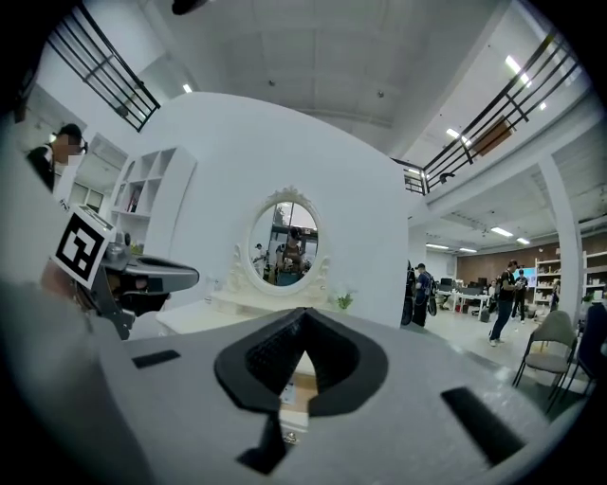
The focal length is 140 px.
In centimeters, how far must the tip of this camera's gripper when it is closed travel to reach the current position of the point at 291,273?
81.3

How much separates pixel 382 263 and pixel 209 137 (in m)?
1.938

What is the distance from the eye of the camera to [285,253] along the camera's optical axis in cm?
93.0

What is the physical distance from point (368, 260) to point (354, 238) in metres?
0.175

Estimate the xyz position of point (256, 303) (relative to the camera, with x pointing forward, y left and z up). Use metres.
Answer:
(0.765, 0.285, -0.380)

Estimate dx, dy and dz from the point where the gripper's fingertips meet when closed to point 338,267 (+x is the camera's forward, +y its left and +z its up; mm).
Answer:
(771, -213, -131)

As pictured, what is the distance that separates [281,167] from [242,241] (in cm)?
61.9

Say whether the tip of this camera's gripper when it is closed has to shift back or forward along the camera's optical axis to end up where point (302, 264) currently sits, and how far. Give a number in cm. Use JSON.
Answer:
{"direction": "forward", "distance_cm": 80.0}

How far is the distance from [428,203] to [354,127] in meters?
3.764

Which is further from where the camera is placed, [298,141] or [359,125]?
[359,125]

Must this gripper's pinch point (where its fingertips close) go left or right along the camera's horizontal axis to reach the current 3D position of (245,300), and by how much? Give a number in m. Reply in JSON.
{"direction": "left", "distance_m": 0.351}

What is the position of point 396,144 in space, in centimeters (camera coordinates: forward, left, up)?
(389.2, -315.3, 325.3)

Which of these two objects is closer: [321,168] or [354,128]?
[321,168]

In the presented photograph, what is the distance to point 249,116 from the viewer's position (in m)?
1.151

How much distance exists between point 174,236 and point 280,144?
3.913 ft

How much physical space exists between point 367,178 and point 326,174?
1.070 feet

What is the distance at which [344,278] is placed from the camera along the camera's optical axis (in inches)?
34.18

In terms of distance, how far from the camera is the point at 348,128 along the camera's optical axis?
4346 millimetres

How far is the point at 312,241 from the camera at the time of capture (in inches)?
36.80

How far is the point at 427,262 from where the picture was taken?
4.023m

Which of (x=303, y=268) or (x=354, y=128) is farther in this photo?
(x=354, y=128)

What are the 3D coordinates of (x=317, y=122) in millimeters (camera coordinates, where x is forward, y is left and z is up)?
(1125, -111, 1094)

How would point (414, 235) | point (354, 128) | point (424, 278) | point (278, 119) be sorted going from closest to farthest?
point (278, 119), point (424, 278), point (414, 235), point (354, 128)

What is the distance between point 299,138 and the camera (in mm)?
1072

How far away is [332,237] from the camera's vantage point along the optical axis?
91.3 cm

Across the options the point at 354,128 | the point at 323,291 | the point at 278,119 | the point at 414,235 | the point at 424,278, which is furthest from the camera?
the point at 354,128

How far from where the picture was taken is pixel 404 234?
954 millimetres
